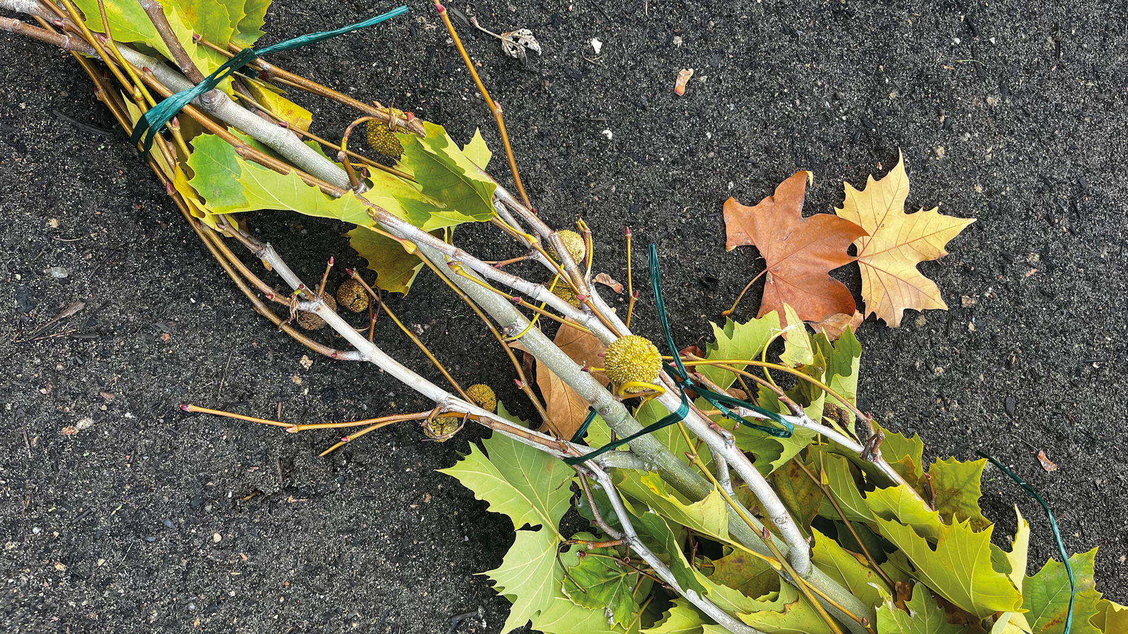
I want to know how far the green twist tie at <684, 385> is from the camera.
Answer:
The green twist tie at <684, 385> appears at a camera distance of 378 millimetres.
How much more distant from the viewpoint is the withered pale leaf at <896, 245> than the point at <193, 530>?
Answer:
Relative to the point at <193, 530>, the withered pale leaf at <896, 245> is further back by 77 millimetres.
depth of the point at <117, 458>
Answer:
From the viewpoint of this photo, the point at <117, 458> is 433 millimetres away.
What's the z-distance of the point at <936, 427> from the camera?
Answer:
The point at <936, 427> is at a depth of 539 millimetres.
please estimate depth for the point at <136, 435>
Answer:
The point at <136, 435> has a depth from the camera of 435 millimetres.
